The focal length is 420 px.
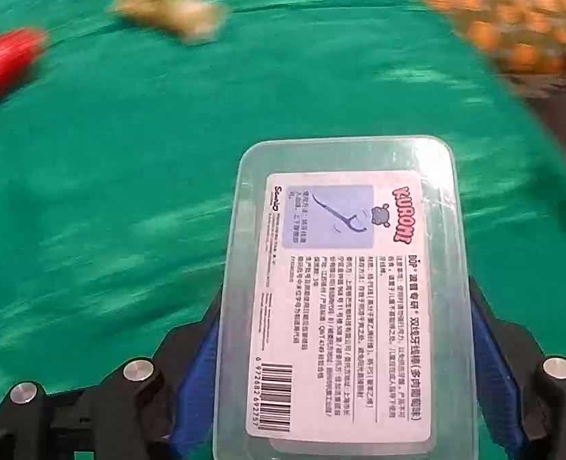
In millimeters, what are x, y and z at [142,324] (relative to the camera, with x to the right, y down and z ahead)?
(-66, 44, 183)

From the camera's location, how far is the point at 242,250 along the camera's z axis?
4.06 inches

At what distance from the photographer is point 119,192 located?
22.2 cm

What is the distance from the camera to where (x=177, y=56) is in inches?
11.44

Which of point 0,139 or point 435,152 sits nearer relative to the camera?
point 435,152

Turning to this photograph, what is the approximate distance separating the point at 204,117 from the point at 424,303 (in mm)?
207

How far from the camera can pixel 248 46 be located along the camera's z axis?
30.1cm

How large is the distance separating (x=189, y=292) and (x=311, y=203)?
109 millimetres

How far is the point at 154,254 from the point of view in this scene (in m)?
0.203

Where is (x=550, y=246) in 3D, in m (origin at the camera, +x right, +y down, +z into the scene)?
(0.158, 0.014, 0.213)

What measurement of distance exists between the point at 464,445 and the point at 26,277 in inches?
8.24

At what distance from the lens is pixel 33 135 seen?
0.242 meters

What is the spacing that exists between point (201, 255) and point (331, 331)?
0.409 ft

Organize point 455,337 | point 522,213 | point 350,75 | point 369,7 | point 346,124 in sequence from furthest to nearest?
point 369,7, point 350,75, point 346,124, point 522,213, point 455,337

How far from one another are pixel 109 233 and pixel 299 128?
131 mm

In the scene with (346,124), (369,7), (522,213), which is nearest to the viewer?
(522,213)

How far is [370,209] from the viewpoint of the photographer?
100 millimetres

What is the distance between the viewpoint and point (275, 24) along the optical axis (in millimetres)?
321

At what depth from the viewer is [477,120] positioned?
0.877 ft

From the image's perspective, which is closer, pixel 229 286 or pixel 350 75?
pixel 229 286

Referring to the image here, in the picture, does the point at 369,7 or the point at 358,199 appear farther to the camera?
the point at 369,7

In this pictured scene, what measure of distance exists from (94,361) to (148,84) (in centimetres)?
19.0

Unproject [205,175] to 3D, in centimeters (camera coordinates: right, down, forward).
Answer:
(-4.5, -3.0, 23.2)
